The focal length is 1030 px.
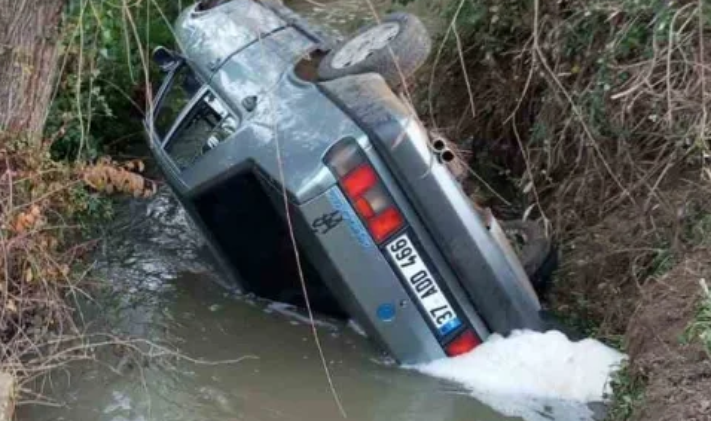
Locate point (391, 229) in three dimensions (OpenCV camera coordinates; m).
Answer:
(0.20, 0.10, 5.96)

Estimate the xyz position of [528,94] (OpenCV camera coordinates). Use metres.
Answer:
(1.39, -0.94, 8.36)

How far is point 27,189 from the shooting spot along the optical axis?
599cm

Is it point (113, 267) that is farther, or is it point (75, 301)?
point (113, 267)

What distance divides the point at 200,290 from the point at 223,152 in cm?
195

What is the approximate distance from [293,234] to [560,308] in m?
2.15

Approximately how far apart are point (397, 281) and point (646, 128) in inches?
91.6

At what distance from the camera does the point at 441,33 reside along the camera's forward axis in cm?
920

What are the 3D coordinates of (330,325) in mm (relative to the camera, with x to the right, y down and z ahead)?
(-176, 777, 7183)

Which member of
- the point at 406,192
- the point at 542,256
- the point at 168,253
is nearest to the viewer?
the point at 406,192

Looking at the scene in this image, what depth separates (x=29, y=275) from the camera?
5703mm

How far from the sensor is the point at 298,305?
7429 mm

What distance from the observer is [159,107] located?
760 centimetres

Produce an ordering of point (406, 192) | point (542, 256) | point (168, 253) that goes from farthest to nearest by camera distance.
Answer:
point (168, 253), point (542, 256), point (406, 192)

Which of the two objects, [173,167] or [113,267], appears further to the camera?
[113,267]

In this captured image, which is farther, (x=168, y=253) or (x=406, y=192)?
(x=168, y=253)

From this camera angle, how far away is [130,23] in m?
5.04

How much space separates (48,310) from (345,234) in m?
1.79

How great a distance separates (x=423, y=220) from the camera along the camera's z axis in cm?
599

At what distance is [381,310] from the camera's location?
6206mm

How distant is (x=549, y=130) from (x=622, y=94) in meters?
0.93

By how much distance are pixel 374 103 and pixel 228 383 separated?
6.51 ft

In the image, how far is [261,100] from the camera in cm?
638
